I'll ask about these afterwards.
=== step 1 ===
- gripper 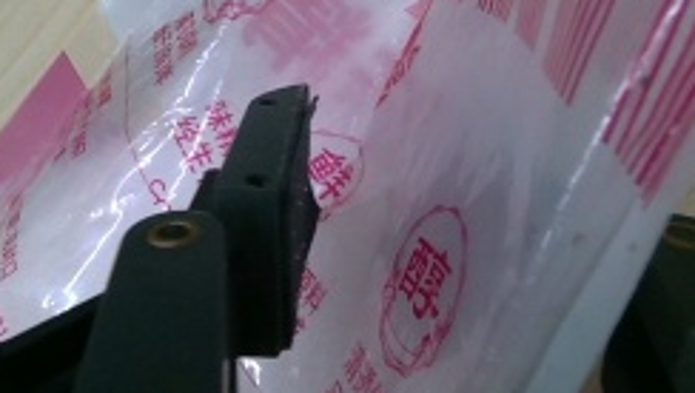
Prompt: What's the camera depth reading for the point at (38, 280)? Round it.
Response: 13 cm

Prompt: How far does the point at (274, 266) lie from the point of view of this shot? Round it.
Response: 8 cm

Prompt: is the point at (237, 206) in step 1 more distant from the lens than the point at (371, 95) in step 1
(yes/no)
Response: No

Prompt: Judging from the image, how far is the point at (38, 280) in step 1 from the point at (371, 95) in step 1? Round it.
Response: 8 cm

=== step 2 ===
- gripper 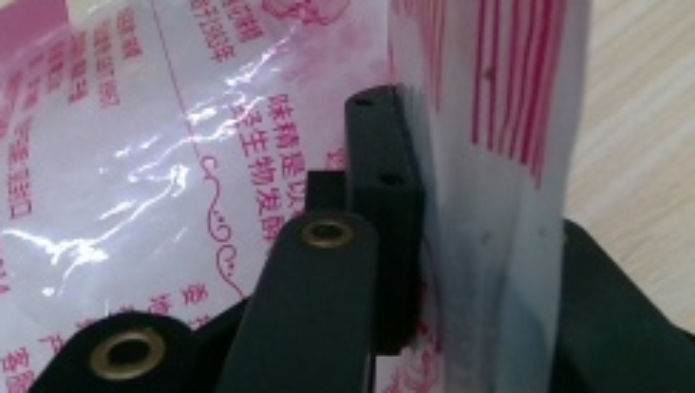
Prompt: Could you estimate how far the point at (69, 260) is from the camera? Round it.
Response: 12 cm

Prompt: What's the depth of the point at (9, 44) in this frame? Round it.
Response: 16 cm

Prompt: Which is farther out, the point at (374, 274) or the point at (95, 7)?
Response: The point at (95, 7)

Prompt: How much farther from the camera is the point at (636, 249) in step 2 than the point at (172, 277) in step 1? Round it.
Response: 6 cm

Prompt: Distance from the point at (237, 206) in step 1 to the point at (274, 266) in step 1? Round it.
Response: 1 cm

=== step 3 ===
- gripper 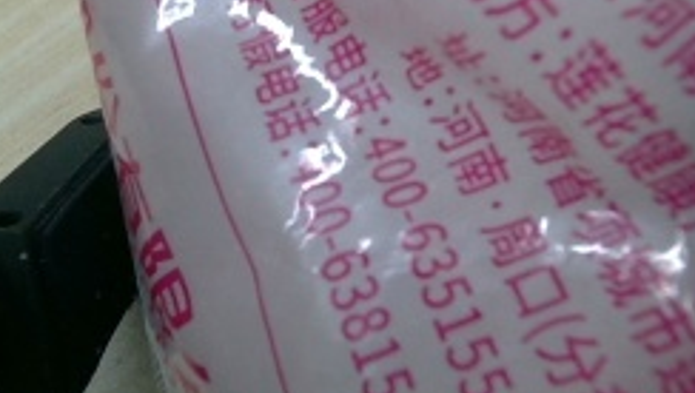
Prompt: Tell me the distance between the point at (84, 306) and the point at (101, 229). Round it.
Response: 1 cm

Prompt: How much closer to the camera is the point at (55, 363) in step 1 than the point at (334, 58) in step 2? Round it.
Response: 7 cm

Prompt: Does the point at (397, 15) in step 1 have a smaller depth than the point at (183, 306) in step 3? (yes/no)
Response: No

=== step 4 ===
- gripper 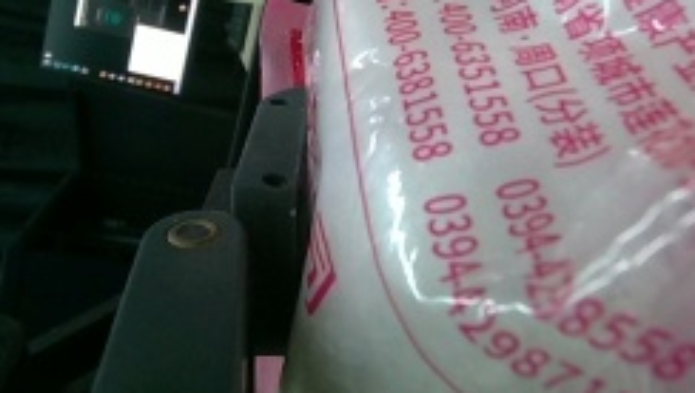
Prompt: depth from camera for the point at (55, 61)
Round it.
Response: 196 cm

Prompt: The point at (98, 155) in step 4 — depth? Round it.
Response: 206 cm

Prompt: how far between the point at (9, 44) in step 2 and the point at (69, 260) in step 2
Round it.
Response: 7 cm

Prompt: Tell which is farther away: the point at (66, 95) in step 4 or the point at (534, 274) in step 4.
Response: The point at (66, 95) in step 4

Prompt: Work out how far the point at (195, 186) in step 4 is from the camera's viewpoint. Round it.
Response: 211 cm

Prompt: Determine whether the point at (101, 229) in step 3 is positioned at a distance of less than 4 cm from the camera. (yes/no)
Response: No

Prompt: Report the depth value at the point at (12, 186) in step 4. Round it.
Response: 228 cm

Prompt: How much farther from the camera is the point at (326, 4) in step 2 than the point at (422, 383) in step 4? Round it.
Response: 7 cm

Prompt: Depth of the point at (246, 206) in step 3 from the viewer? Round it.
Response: 6 cm

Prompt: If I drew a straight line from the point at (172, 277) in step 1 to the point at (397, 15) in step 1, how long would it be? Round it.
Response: 8 cm

